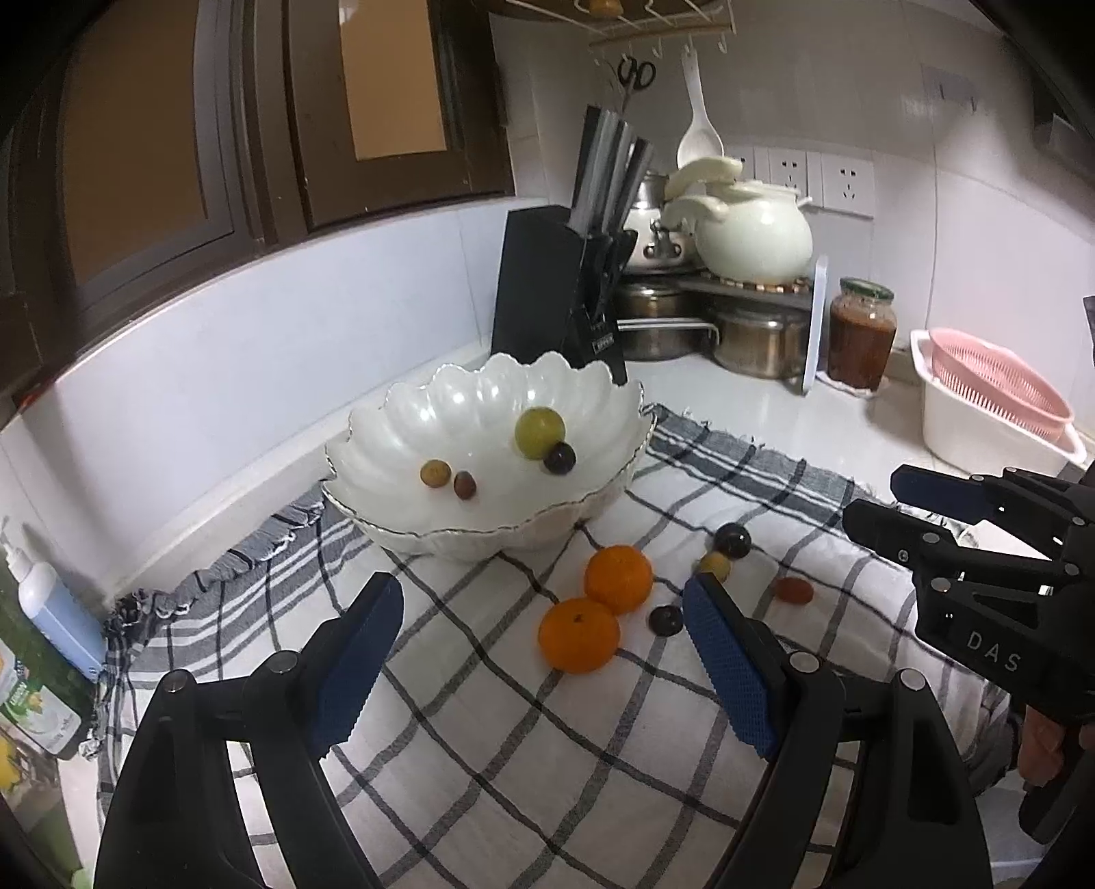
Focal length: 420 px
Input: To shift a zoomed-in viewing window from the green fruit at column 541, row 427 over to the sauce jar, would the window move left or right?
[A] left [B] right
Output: B
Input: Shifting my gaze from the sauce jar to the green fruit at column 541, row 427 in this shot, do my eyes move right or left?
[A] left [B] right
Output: A
